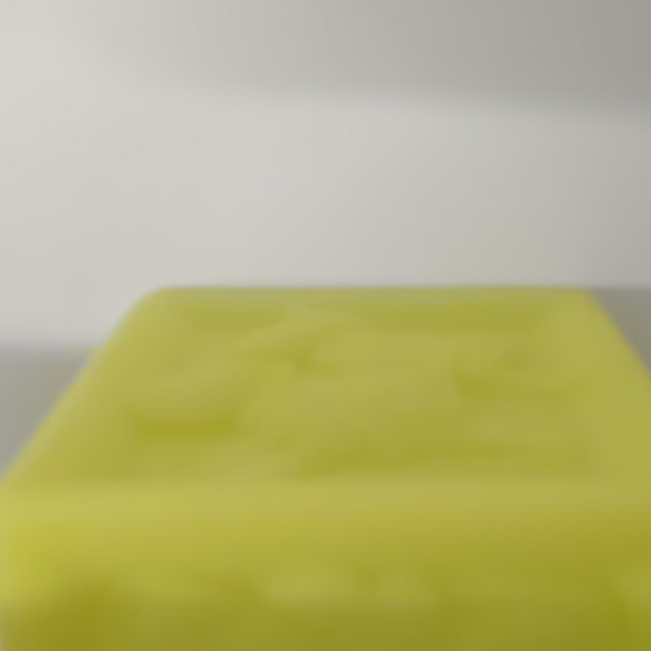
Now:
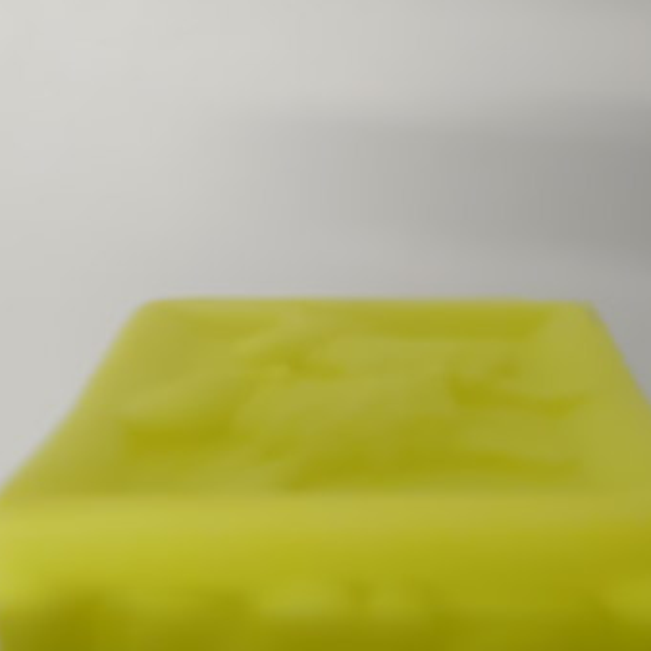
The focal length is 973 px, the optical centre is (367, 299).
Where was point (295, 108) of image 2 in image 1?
[121, 290]
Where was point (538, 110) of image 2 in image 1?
out of view
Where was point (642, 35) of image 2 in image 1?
out of view
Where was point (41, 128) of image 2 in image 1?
out of view
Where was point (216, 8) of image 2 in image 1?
out of view
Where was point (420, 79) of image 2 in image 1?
[501, 206]
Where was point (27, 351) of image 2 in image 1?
out of view
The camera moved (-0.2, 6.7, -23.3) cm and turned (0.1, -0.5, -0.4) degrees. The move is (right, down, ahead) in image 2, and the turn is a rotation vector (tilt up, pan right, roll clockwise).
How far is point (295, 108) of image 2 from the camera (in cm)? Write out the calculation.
In image 1: (121, 290)
Lens distortion: small
Without the rotation = (121, 290) rotated by (-0.1, 0.5, 0.4) degrees = (130, 290)
Shift in y = 290 - 108 = 182 px
Pixels from centre = 290 - 299 = -9 px
Depth = (focal length · move down - pixels from centre · move ahead) / shift = (973 · 6.7 - (-9) · (-23.3)) / 182 = (6519.1 - 209.7) / 182 = 6309.4 / 182 = 34.7 cm
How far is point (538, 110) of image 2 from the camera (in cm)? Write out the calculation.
In image 1: out of view, so can't triangulate
Estimated depth ≈ 34.5 cm
